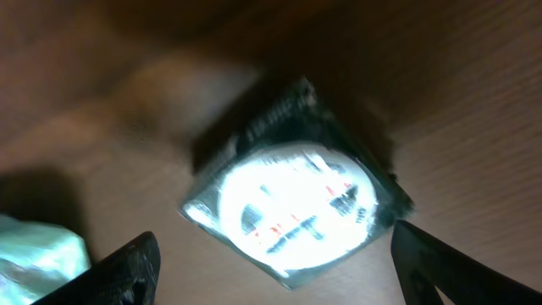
planar end effector move to the teal packet at (x=296, y=198) - 1.0 centimeters to the right; 1.7 centimeters up.
the teal packet at (x=296, y=198) along-axis distance ahead of gripper - 0.8 centimeters.
